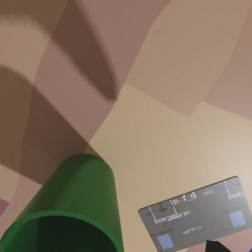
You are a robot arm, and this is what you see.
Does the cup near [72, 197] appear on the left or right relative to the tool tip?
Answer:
Left.
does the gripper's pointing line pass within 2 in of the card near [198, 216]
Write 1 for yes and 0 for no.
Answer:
0
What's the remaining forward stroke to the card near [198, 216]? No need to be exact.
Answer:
8 cm.
